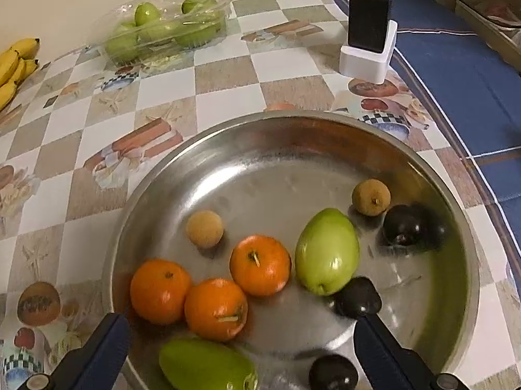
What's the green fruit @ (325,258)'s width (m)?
0.038 m, roughly.
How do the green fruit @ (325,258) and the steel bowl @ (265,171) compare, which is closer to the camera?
Looks like the green fruit.
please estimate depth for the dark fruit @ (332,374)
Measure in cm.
It's 15.4 cm away.
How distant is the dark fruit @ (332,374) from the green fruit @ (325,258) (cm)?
About 6.4 cm, straight-line.
